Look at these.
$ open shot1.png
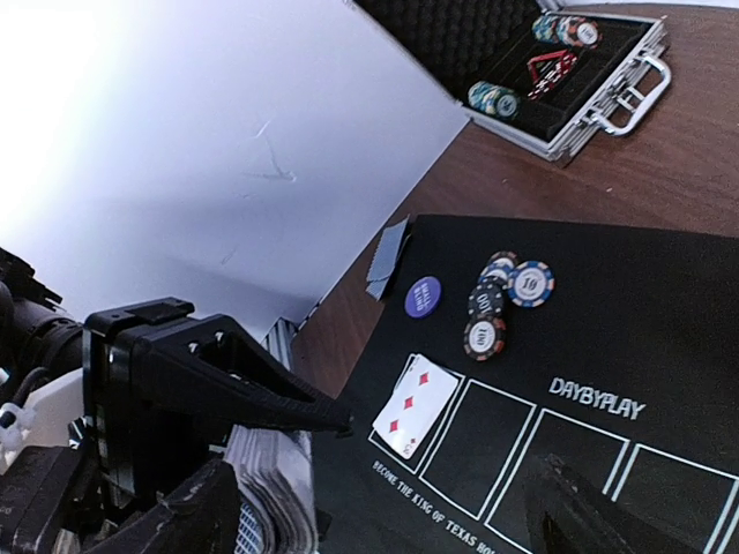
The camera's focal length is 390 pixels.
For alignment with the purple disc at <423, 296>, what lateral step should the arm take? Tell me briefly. Looks like 4.9 centimetres right.
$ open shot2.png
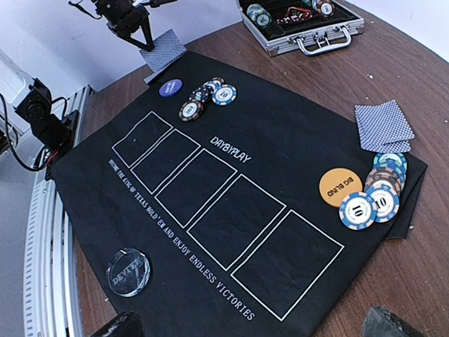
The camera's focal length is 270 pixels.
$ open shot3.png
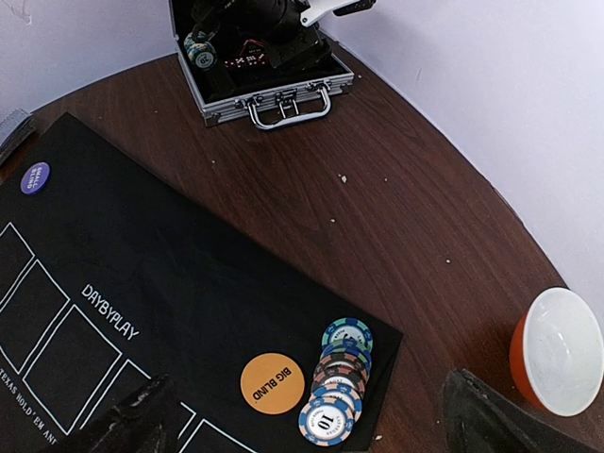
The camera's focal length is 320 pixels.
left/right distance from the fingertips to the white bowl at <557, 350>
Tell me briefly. Estimate: 24.6 centimetres right.
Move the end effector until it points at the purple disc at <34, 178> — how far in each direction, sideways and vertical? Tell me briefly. 33.3 centimetres left and 2.3 centimetres up, then it's aligned.
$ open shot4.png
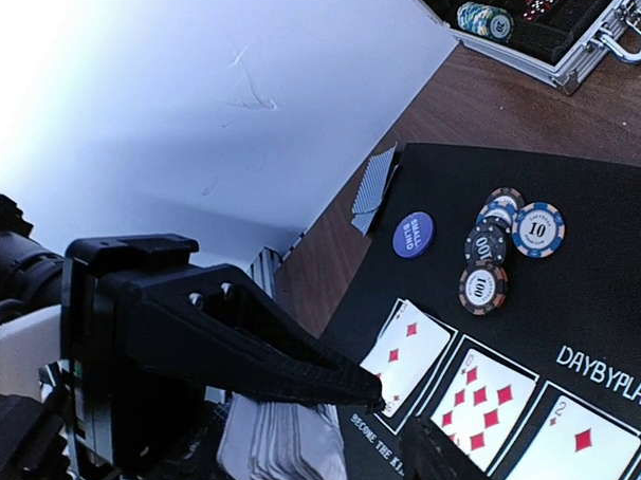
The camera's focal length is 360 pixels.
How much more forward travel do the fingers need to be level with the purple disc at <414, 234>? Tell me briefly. That'd be 23.8 centimetres.
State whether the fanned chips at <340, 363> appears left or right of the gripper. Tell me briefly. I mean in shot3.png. Right, judging by the image.
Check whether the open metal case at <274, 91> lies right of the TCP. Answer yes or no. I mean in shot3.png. no
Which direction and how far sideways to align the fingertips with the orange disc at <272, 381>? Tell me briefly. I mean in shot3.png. I'd say 2.7 centimetres left.
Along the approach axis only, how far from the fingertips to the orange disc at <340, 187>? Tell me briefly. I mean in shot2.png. About 19.5 centimetres, forward only.
